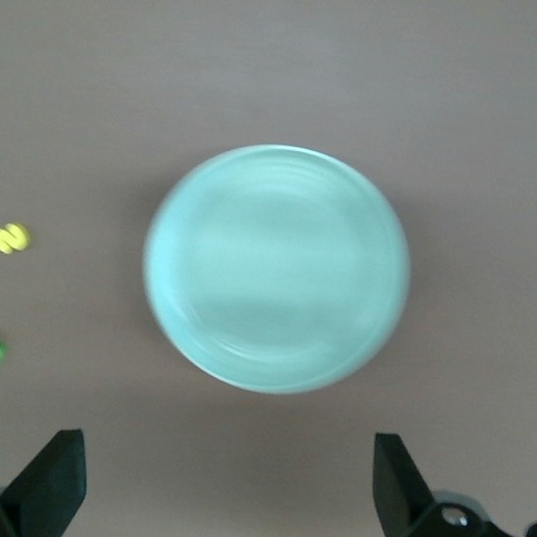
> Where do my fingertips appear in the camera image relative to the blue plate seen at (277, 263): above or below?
The fingertips appear below the blue plate seen at (277, 263) in the camera image.
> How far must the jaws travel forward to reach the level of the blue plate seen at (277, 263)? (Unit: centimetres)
Roughly 24cm ahead of the tips.
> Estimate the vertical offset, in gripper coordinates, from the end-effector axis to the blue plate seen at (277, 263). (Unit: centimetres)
Shift 3cm up.
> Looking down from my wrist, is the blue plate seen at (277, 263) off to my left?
no
